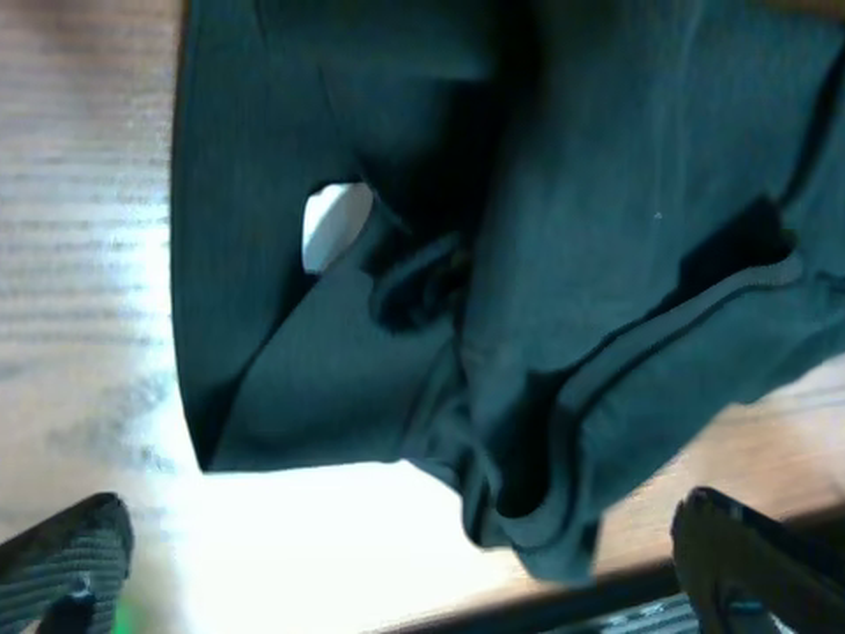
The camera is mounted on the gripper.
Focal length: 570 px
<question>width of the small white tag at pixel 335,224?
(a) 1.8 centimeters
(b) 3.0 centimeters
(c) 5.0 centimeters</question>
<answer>a</answer>
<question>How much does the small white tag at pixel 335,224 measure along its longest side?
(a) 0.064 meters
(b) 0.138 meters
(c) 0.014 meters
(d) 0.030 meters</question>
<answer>d</answer>
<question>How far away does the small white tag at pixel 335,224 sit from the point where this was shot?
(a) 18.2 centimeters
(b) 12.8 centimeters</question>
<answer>a</answer>
